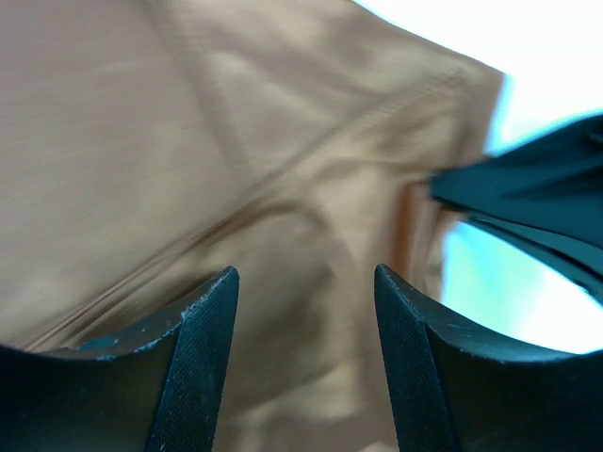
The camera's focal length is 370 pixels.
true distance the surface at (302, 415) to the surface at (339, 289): 5.7 cm
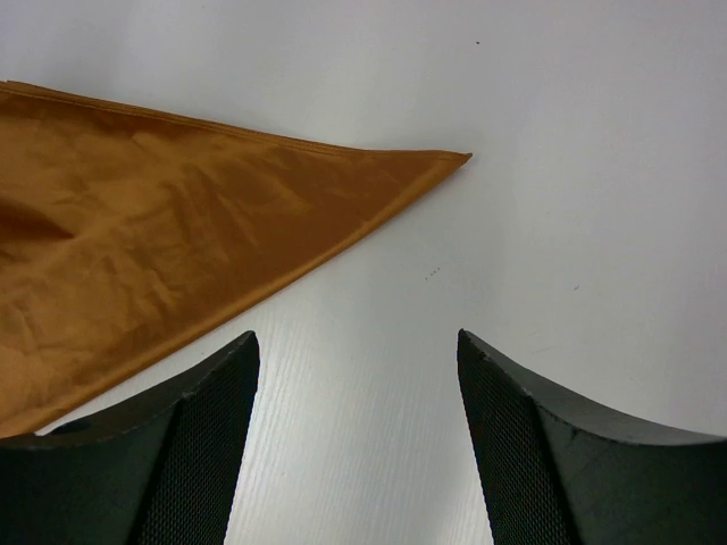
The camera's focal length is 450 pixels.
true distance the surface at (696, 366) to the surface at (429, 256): 20.3 cm
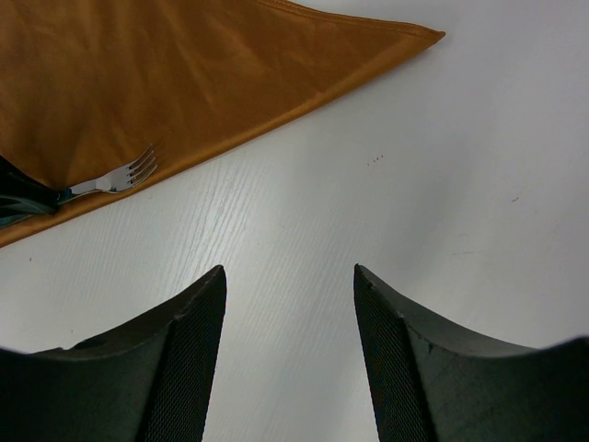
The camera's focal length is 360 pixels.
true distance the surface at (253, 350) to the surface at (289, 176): 15.2 cm
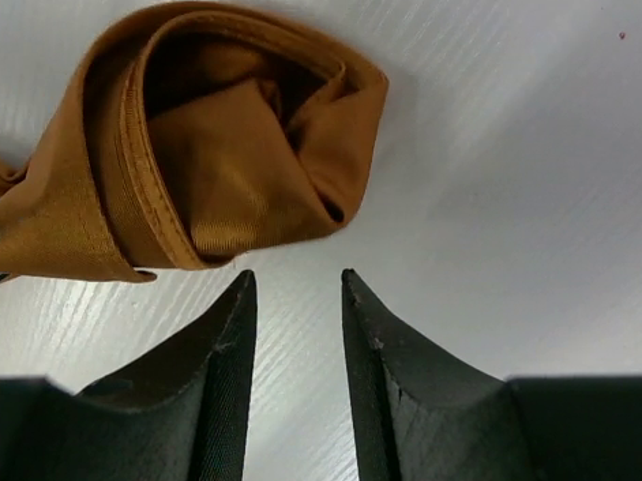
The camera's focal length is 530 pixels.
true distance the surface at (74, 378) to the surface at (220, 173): 17.1 cm
